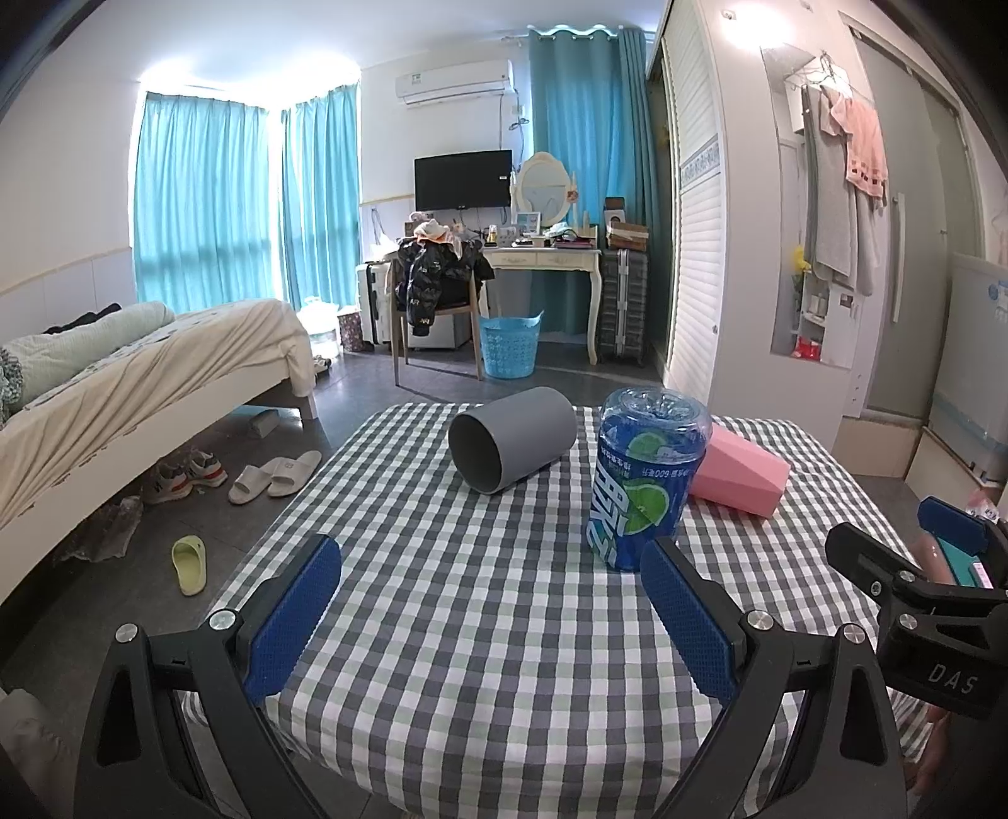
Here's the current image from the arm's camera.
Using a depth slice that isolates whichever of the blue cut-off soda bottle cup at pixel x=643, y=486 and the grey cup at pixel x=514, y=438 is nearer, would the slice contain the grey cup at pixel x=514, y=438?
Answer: no
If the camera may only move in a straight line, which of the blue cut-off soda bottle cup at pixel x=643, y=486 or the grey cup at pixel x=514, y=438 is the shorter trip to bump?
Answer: the blue cut-off soda bottle cup
